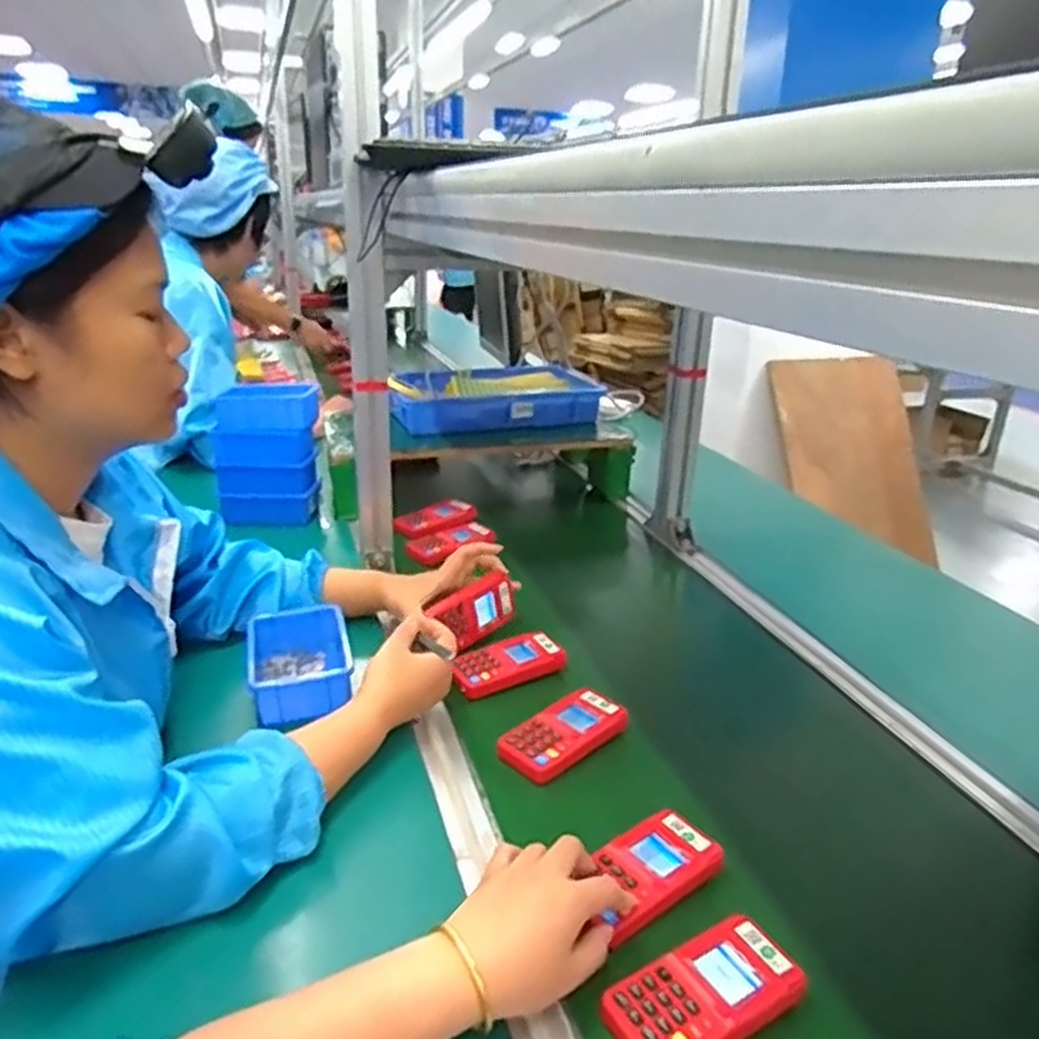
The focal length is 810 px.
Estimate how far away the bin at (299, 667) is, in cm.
83.4
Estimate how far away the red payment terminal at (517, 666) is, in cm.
87.9
